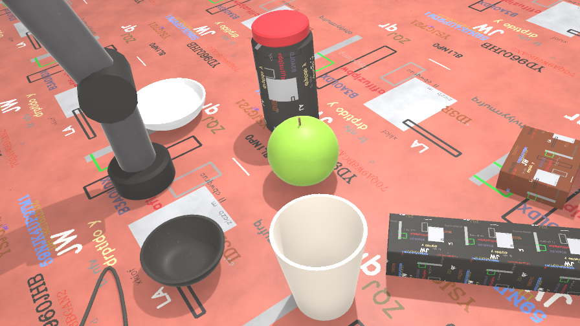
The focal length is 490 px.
the jar at [285, 66] distance from viewpoint ... 570 mm.
the cup at [320, 244] distance from viewpoint ... 465 mm.
the bowl at [170, 103] distance from viewpoint ... 730 mm.
